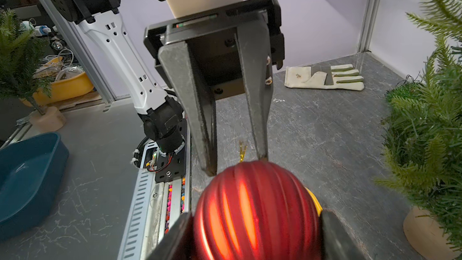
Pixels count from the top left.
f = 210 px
**tool tip to the ribbed red ornament near (x=256, y=230), distance please
(A) 0.4 cm (B) 2.7 cm (C) 1.4 cm (D) 0.8 cm**
B

